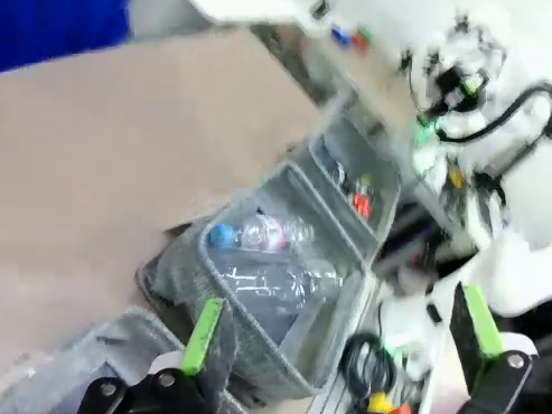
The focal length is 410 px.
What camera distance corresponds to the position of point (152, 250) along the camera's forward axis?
18.35 inches

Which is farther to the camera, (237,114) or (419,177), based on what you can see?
(419,177)

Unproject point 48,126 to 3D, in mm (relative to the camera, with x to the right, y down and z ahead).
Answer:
(-284, -98, 445)

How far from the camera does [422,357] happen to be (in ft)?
2.895

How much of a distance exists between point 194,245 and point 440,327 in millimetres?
695

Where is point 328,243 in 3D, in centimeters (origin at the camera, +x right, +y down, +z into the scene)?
(8.4, 5.8, 64.1)

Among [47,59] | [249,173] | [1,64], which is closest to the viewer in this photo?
[1,64]

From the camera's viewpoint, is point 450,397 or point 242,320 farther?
point 450,397

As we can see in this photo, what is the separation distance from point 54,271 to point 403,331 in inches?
29.88

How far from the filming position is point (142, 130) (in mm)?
555

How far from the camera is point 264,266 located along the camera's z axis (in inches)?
22.70

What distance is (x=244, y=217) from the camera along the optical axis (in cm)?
60.1

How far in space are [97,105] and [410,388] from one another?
0.890 m

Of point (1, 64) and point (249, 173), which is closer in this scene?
point (1, 64)

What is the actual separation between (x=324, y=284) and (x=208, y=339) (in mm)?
513

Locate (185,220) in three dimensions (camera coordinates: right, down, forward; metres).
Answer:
(-0.119, 0.019, 0.526)

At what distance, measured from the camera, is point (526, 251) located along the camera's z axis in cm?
70.4

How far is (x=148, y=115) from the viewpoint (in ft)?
1.894

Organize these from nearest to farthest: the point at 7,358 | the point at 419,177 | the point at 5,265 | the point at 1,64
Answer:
the point at 7,358, the point at 5,265, the point at 1,64, the point at 419,177

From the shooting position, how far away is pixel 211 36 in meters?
0.830

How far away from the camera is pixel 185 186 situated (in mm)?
558

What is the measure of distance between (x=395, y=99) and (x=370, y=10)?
3.726ft

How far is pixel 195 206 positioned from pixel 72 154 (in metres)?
0.181
